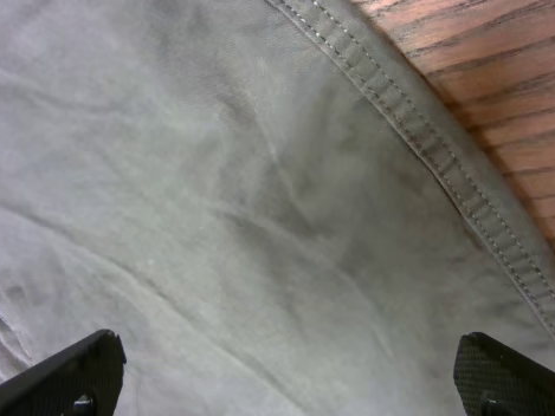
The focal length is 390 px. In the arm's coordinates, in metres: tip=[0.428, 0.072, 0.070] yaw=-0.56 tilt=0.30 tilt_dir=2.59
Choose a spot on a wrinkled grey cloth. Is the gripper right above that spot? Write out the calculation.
Wrinkled grey cloth: pixel (206, 184)
Where the gripper would land: (342, 221)
Offset right in the picture ~ -0.063 m
Offset up in the picture ~ 0.009 m
Picture right, in the arm's axes = (cos(yaw), sin(yaw)) = (cos(-0.56), sin(-0.56)) = (0.847, -0.531)
Picture up, in the arm's axes = (-sin(yaw), cos(yaw)) = (0.531, 0.847)
Move = offset right * picture right + offset up * picture up = -0.063 * (0.847, -0.531) + 0.009 * (0.531, 0.847) = (-0.049, 0.041) m
New position = tip + move = (0.428, 0.072) + (-0.049, 0.041) = (0.379, 0.113) m
Length of the move = sqrt((-0.049)**2 + 0.041**2) = 0.064 m
Lined up (within 0.02 m)? 0.064 >= 0.02, so no
